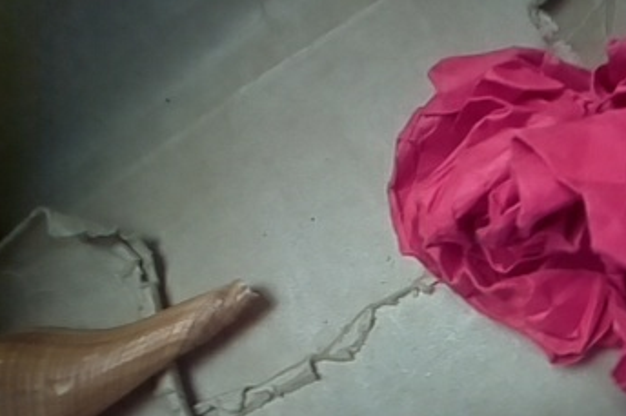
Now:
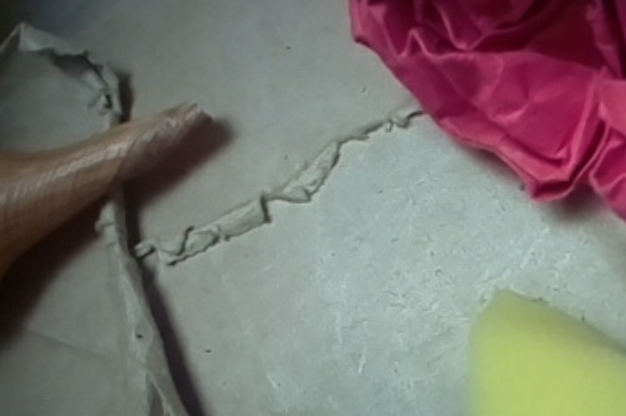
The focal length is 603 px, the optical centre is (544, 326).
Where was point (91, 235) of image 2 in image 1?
[148, 399]
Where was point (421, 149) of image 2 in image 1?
[446, 312]
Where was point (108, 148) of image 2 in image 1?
[168, 332]
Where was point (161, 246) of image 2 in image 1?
[221, 406]
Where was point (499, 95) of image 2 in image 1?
[531, 305]
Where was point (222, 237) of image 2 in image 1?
[277, 394]
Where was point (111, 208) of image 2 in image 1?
[170, 376]
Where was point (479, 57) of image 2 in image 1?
[517, 283]
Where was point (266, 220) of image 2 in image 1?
[316, 378]
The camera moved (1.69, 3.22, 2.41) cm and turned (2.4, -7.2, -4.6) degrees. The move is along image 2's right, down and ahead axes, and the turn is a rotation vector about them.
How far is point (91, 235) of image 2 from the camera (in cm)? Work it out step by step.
Match in image 1: (148, 399)
Lens distortion: too large to triangulate
Estimated depth ≈ 11.0 cm
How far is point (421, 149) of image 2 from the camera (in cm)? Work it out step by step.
Match in image 1: (446, 312)
Lens distortion: small
Without the rotation = (446, 312) rotated by (-2.4, 7.2, 4.6) degrees = (523, 333)
Disparity in y = 333 − 149 = 184 px
Pixels from centre = 333 − 326 = 7 px
Depth = (focal length × move down − pixels from centre × move ahead) ÷ disparity = (603 × 3.22 − 7 × 2.41) ÷ 184 = (1941.66 − 16.87) ÷ 184 = 1924.79 ÷ 184 = 10.5 cm
